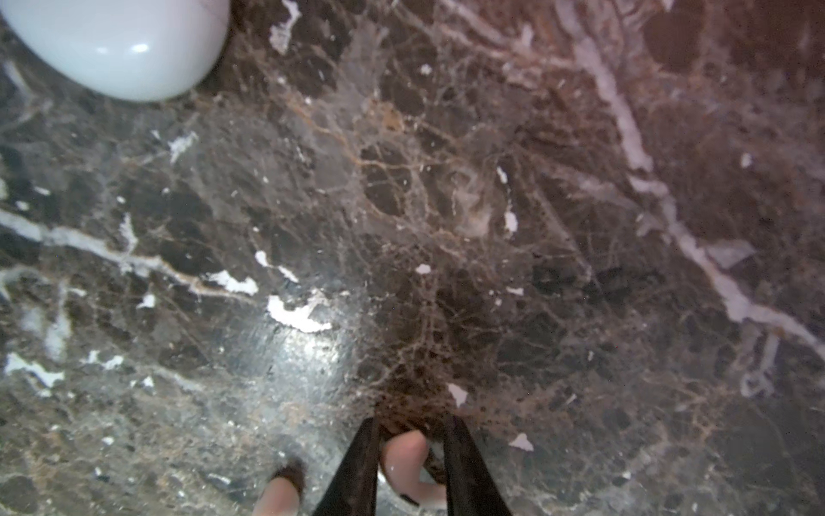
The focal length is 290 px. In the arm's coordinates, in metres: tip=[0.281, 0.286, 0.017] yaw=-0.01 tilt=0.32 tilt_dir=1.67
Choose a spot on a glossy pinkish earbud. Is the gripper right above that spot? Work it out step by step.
Glossy pinkish earbud: pixel (405, 448)
Where the gripper would land: (406, 432)
Gap right in the picture ≈ 0.000 m
Gap up in the picture ≈ -0.002 m
Picture right, in the arm's axes = (cos(yaw), sin(yaw)) = (cos(-0.01), sin(-0.01)) = (1.000, -0.010)
Picture up, in the arm's axes = (-sin(yaw), cos(yaw)) = (0.010, 1.000)
Move = gap right * picture right + gap up * picture up = 0.000 * (1.000, -0.010) + (-0.002) * (0.010, 1.000) = (0.000, -0.002) m
Target = tip + move = (0.281, 0.286) + (0.000, -0.002) = (0.281, 0.284) m
Distance to move = sqrt(0.000^2 + (-0.002)^2) = 0.002 m
Lined up (within 0.02 m)? 0.002 < 0.02, so yes
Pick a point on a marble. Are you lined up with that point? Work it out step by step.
Marble: pixel (362, 155)
Where the gripper would land: (406, 432)
Gap right in the picture ≈ -0.012 m
Gap up in the picture ≈ 0.082 m
Picture right, in the arm's axes = (cos(yaw), sin(yaw)) = (cos(-0.01), sin(-0.01)) = (1.000, -0.010)
Picture up, in the arm's axes = (-sin(yaw), cos(yaw)) = (0.010, 1.000)
Move = gap right * picture right + gap up * picture up = -0.012 * (1.000, -0.010) + 0.082 * (0.010, 1.000) = (-0.011, 0.082) m
Target = tip + move = (0.281, 0.286) + (-0.011, 0.082) = (0.270, 0.368) m
Distance to move = sqrt((-0.011)^2 + 0.082^2) = 0.083 m
Lined up (within 0.02 m)? 0.083 >= 0.02, so no
